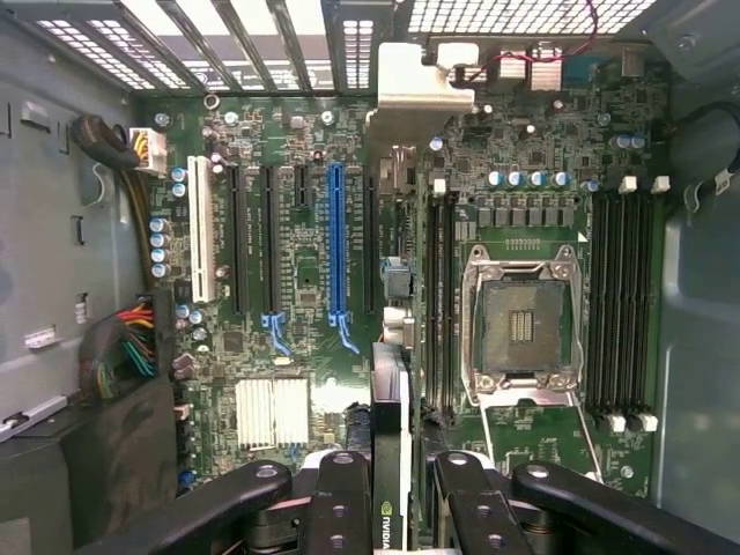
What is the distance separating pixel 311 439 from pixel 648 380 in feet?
0.72

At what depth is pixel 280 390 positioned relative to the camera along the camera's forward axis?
0.28 meters

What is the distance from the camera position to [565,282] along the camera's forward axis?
0.28 metres

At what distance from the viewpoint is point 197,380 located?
28.7 cm

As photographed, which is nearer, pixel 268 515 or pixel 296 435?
pixel 268 515

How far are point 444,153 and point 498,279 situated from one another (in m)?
0.09

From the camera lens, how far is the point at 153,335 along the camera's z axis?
0.27m

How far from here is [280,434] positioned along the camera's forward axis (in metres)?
0.29

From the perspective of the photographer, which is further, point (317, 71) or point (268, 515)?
point (317, 71)

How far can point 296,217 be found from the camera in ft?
0.92

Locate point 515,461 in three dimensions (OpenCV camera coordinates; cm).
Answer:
(9.6, 11.8, 29.7)

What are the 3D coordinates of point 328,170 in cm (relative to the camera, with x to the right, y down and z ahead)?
(-2.4, -6.7, 27.2)

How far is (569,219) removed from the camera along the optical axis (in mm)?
278

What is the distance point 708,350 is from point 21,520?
0.33 m

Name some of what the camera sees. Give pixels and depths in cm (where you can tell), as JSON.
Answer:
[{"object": "motherboard", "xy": [302, 301], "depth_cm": 28.3}, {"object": "gpu", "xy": [392, 417]}]

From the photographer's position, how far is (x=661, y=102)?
0.28 metres

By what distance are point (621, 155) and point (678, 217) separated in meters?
0.05

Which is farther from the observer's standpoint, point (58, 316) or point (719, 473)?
point (719, 473)
